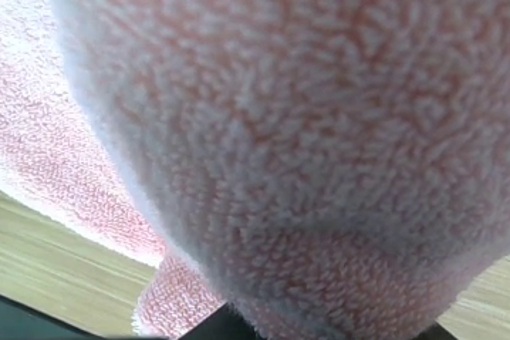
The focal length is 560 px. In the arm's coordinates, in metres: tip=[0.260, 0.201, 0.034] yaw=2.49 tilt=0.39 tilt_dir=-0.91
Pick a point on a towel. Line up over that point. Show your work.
Towel: pixel (355, 67)
Spot straight below the gripper: (358, 194)
Error right in the image ≈ 0.019 m
Error up in the image ≈ 0.085 m
Image right, in the arm's axes = (cos(yaw), sin(yaw)) = (cos(2.49), sin(2.49)) = (-0.795, 0.606)
Image up, in the arm's axes = (-sin(yaw), cos(yaw)) = (-0.606, -0.795)
Move = error right * image right + error up * image up = 0.019 * (-0.795, 0.606) + 0.085 * (-0.606, -0.795) = (-0.067, -0.056) m
New position = tip + move = (0.260, 0.201) + (-0.067, -0.056) = (0.193, 0.145) m
Length of the move = sqrt((-0.067)^2 + (-0.056)^2) = 0.087 m
Already lined up (within 0.02 m)? 0.087 >= 0.02, so no
